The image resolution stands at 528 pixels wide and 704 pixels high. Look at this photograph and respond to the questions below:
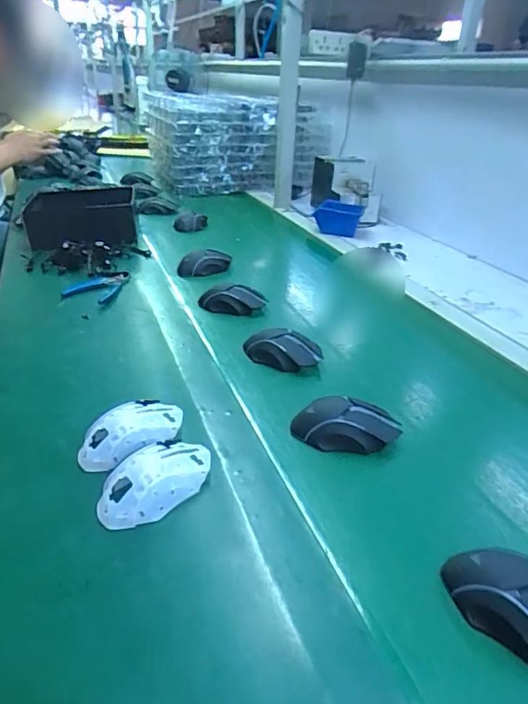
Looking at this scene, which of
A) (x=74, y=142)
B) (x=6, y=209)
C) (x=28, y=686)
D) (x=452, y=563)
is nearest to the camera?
(x=28, y=686)

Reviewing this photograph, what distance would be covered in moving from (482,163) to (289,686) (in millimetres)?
1409

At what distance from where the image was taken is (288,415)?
0.59 metres

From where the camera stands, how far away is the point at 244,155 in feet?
5.10

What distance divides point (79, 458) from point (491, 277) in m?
0.90

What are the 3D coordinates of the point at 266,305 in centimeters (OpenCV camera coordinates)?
(0.4, -7.8, 83.4)

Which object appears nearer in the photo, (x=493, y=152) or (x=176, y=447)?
(x=176, y=447)

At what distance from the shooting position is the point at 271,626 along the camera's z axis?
14.52 inches

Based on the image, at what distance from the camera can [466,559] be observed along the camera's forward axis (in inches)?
16.02

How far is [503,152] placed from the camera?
1338 mm

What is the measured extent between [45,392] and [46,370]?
51 mm

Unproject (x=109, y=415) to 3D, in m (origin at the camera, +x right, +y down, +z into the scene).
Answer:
(-0.165, 0.068, 0.529)

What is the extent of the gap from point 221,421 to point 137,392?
0.405 ft

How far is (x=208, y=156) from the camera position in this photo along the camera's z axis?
1509 millimetres

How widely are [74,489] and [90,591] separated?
11.8cm

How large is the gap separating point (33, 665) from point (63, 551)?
9.5 cm

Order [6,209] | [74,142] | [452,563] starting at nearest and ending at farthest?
1. [452,563]
2. [6,209]
3. [74,142]

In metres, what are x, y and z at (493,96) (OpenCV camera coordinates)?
(0.566, -0.631, 1.224)

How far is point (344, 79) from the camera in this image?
157.6 cm

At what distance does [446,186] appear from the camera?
143.9 centimetres

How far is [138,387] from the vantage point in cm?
63.1

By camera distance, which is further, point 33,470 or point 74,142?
point 74,142

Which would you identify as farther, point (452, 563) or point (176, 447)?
point (176, 447)
